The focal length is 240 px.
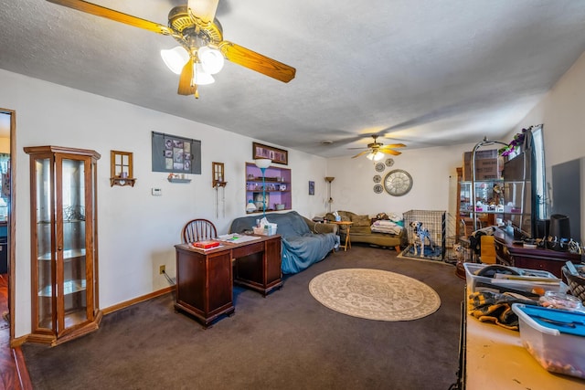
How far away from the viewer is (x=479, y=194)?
3811 millimetres

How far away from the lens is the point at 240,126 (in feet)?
12.6

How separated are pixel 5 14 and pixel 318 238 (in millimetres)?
4262

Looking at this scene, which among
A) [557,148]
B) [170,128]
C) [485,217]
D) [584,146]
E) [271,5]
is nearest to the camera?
[271,5]

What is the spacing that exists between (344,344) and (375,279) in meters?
1.68

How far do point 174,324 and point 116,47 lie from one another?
8.32 feet

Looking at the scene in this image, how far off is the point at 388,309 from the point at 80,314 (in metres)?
3.26

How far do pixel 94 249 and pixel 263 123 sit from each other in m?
2.63

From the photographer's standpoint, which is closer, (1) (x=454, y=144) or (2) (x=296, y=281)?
(2) (x=296, y=281)

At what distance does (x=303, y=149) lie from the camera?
19.2 ft

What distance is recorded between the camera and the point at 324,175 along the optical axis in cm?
716

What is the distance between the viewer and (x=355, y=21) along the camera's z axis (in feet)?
5.05

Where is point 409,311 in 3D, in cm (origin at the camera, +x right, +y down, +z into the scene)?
(130, 130, 265)

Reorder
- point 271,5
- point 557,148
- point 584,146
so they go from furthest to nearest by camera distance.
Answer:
point 557,148, point 584,146, point 271,5

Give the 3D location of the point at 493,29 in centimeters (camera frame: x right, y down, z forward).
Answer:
(136, -112, 161)

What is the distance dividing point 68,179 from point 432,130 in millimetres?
5028

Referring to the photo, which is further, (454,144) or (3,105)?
(454,144)

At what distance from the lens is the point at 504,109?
314 centimetres

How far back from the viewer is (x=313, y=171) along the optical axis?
21.7 ft

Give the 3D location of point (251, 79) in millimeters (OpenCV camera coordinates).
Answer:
(-391, -1107, 2287)

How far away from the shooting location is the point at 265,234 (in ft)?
10.7

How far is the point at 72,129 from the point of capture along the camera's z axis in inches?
97.7

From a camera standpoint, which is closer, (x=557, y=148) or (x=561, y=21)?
(x=561, y=21)
